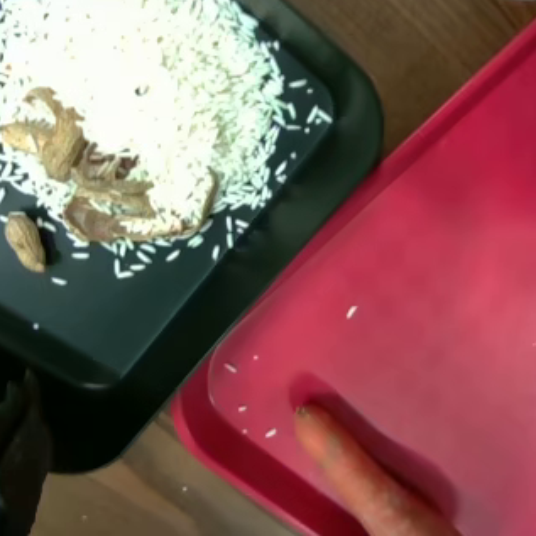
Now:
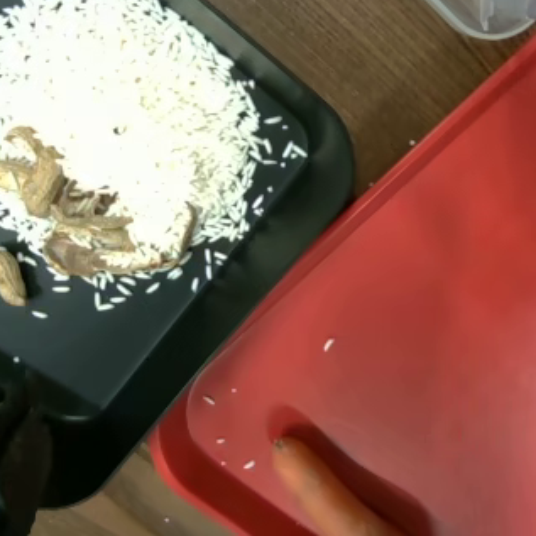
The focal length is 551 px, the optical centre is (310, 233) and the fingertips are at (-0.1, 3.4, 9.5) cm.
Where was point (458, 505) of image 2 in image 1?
[482, 475]
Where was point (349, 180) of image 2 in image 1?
[376, 146]
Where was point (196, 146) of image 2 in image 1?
[219, 109]
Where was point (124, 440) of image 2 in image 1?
[144, 407]
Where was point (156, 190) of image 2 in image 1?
[177, 154]
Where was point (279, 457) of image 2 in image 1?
[301, 425]
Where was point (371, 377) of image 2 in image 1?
[394, 346]
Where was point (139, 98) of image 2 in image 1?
[161, 58]
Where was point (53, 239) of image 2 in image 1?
[73, 204]
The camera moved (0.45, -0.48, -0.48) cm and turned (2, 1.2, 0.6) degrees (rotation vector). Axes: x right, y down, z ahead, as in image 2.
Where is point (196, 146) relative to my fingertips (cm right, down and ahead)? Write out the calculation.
In image 1: (219, 109)
Lens distortion: small
Without the rotation = (219, 109) rotated by (-2, -1.2, -0.6) degrees = (207, 130)
Shift in y = 130 - 146 = -16 px
Pixels from centre = 130 - 233 = -103 px
Depth = (focal length * move down - pixels from centre * move ahead) / shift = (551 * (-0.48) - (-103) * (-0.48)) / (-16) = (-264.48 - 49.44) / (-16) = -313.92 / (-16) = 19.6 cm
Right of the camera = (x - centre x) * depth / focal length = (196 - 310) * 19.6 / 551 = -4.1 cm
Down from the camera = (y - centre y) * depth / focal length = (146 - 233) * 19.6 / 551 = -3.1 cm
Offset = (right, down, depth) - fingertips = (-4.1, -3.1, 19.6) - (-0.1, 3.4, 9.5) = (-4.0, -6.5, 10.1) cm
Between the fingers? no
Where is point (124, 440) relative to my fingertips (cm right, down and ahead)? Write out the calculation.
In image 1: (144, 407)
Lens distortion: small
Without the rotation = (144, 407) rotated by (-2, -1.2, -0.6) degrees = (131, 431)
Shift in y = 431 - 440 = -9 px, too small to triangulate
Depth by eye ~ 21.7 cm
Right of the camera = (x - centre x) * depth / focal length = (124 - 310) * 21.7 / 551 = -7.3 cm
Down from the camera = (y - centre y) * depth / focal length = (440 - 233) * 21.7 / 551 = 8.2 cm
Offset = (right, down, depth) - fingertips = (-7.3, 8.2, 21.7) - (-0.1, 3.4, 9.5) = (-7.2, 4.8, 12.2) cm
Between the fingers? no
